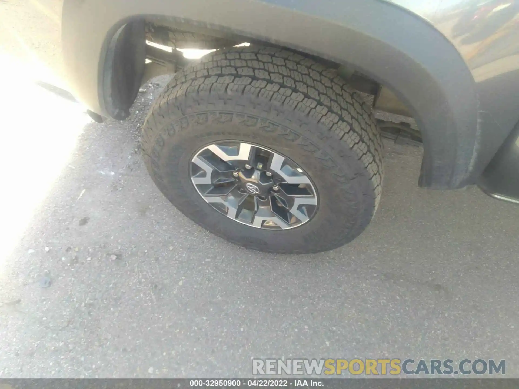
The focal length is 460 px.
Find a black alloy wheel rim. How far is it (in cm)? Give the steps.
Position in the image: (253, 185)
Endpoints: (191, 160), (316, 210)
Span in the image = √((316 - 191)² + (210 - 160)²) = 135 px
Actual span ≈ 44.7 cm
Distance from the camera = focal length · actual span / span in the image = 460 · 44.7 / 135 = 152.3 cm
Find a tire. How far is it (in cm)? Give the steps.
Position in the image: (274, 124)
Endpoints: (160, 97), (380, 184)
Span in the image = √((380 - 160)² + (184 - 97)²) = 237 px
Actual span ≈ 69.5 cm
Distance from the camera = focal length · actual span / span in the image = 460 · 69.5 / 237 = 134.9 cm
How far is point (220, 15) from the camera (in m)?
1.148
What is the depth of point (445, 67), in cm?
111.0
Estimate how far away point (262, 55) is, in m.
1.336
